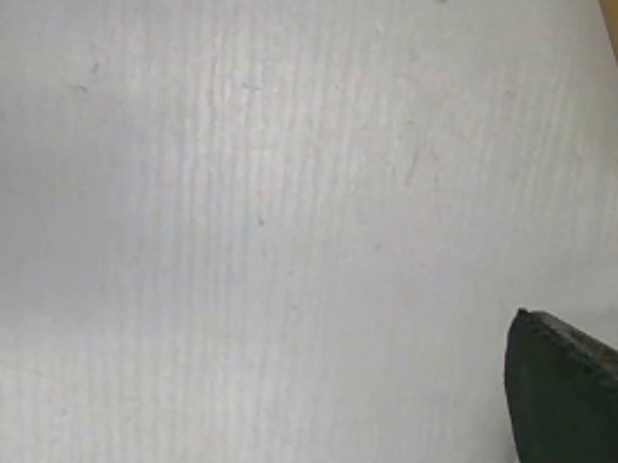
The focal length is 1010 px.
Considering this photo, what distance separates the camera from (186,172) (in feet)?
0.94

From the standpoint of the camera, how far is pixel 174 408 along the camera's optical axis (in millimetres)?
301

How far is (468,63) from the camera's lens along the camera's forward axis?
311 millimetres

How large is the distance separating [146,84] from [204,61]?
0.058 feet

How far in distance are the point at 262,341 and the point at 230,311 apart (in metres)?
0.01

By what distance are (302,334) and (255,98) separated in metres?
0.07

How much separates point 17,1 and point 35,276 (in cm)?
7.6

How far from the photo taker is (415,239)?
0.32 m

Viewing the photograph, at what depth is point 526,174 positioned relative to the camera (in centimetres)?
32.5

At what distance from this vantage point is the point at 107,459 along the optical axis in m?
0.30

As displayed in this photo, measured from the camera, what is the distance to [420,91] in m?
0.31

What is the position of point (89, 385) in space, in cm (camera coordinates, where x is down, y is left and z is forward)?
(4.5, 6.5, 29.1)

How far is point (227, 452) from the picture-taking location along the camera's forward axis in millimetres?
311

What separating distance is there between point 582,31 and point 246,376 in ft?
0.49

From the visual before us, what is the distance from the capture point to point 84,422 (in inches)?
11.53

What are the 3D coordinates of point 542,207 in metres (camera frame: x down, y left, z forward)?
(-0.008, -0.074, 0.330)

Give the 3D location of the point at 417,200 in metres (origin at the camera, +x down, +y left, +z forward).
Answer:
(-0.010, -0.033, 0.315)

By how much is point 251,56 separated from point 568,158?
0.11 meters

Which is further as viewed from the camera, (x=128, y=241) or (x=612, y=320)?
(x=612, y=320)
